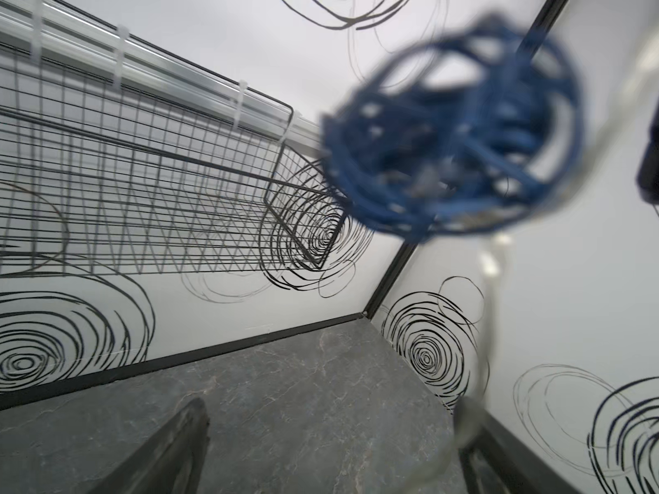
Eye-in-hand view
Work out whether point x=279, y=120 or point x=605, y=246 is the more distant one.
Point x=605, y=246.
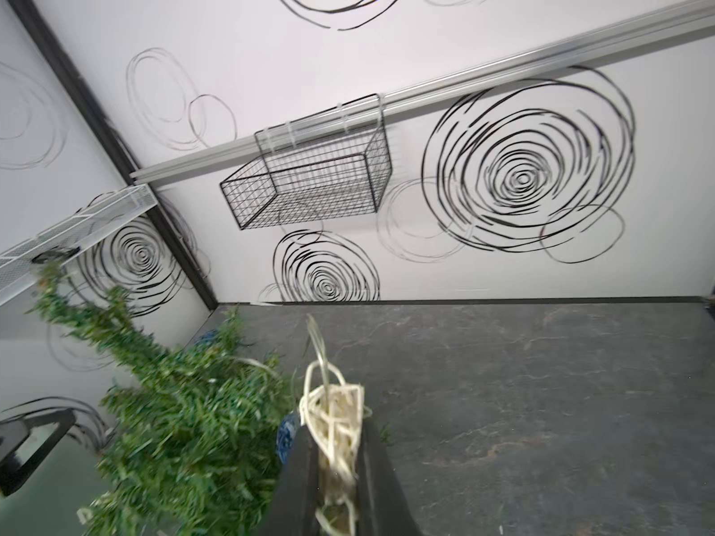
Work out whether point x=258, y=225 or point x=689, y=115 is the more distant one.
Point x=258, y=225.
